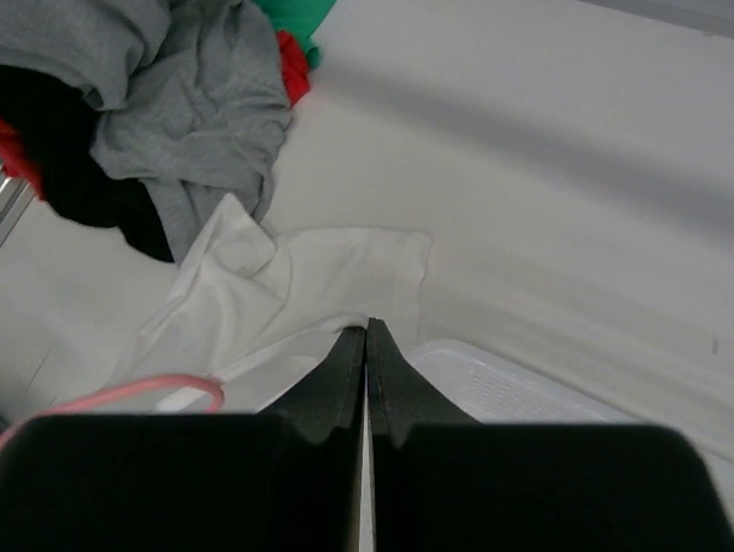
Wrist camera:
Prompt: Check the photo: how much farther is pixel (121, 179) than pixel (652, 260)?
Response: roughly 8.6 cm

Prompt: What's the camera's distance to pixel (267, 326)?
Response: roughly 49.6 cm

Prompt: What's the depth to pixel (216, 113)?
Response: roughly 51.8 cm

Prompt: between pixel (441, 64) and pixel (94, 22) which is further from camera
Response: pixel (441, 64)

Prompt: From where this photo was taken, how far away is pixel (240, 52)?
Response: roughly 51.7 cm

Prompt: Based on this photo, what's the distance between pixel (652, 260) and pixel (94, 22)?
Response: roughly 52.0 cm

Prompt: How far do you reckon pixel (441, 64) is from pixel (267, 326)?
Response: roughly 34.6 cm

